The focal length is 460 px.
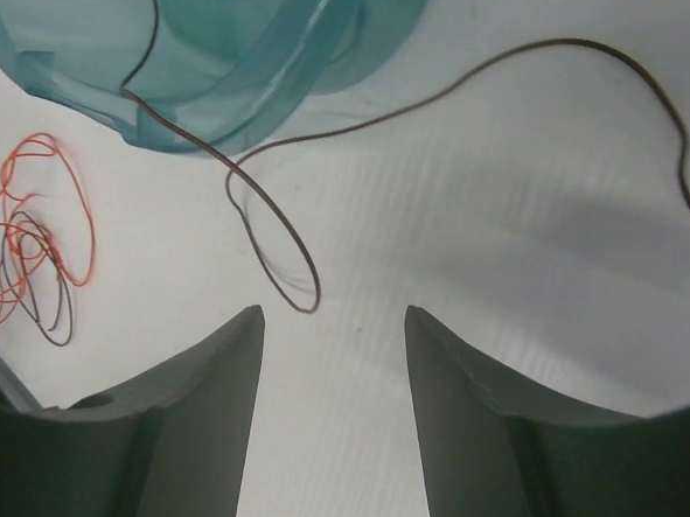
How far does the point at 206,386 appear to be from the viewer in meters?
0.090

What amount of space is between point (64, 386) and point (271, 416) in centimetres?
28.0

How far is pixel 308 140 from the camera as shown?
0.719ft

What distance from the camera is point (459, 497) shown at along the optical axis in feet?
0.291

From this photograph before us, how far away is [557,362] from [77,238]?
0.365m

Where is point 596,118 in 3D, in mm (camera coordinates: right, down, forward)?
(81, -45, 150)

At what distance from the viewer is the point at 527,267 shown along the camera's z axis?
0.546 ft

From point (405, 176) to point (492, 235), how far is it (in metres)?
0.043

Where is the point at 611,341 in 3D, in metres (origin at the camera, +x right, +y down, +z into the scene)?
(0.089, 0.028, 0.153)

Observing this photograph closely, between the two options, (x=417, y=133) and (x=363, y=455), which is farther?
(x=363, y=455)

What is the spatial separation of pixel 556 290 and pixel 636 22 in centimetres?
8.6

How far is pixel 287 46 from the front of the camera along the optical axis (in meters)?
0.127

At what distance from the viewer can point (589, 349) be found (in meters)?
0.157

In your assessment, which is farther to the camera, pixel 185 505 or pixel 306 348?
pixel 306 348

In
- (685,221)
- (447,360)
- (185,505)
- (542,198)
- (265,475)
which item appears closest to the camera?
(185,505)

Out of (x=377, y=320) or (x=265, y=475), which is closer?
(x=377, y=320)

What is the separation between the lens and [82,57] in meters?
0.207

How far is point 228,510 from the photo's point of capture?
108 mm

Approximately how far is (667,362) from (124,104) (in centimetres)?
20.1

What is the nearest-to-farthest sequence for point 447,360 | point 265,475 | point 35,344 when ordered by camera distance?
1. point 447,360
2. point 265,475
3. point 35,344

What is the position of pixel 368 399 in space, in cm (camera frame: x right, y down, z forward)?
(1.1, 6.7, 21.4)

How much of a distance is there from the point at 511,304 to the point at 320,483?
14.4 cm

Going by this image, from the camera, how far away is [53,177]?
1.252 feet
